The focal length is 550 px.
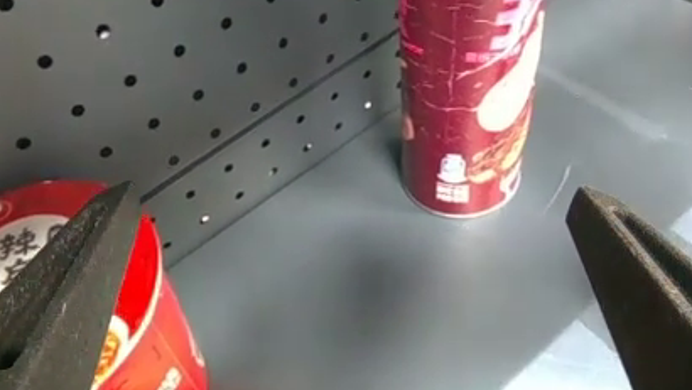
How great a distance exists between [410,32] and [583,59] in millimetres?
189

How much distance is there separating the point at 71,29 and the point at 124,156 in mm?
57

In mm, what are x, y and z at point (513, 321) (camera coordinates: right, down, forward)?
(76, 58, 257)

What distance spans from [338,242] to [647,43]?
24.2cm

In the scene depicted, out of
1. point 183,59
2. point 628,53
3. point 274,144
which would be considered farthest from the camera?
point 628,53

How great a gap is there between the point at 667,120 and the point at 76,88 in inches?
12.16

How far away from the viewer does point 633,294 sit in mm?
104

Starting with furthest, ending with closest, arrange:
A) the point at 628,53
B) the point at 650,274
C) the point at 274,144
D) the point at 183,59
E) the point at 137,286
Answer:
the point at 628,53, the point at 274,144, the point at 183,59, the point at 137,286, the point at 650,274

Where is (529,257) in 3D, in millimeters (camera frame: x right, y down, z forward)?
(89, 31, 277)

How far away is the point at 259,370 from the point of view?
0.245 meters

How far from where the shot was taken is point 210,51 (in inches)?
9.21

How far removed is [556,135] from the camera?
325mm

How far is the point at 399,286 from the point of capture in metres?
0.269

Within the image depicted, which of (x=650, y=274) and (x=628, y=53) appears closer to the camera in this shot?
(x=650, y=274)

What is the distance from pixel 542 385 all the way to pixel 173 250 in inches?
7.23

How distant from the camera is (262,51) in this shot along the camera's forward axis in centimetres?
25.2

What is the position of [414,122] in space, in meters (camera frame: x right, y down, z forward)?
(0.030, -0.032, 0.253)

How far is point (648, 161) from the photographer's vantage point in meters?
0.312

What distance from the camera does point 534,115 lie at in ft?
1.098

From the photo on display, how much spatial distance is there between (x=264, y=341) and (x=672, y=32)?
322 millimetres

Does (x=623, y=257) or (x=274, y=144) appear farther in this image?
(x=274, y=144)

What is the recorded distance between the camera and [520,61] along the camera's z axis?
221mm

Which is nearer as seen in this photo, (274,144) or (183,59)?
(183,59)
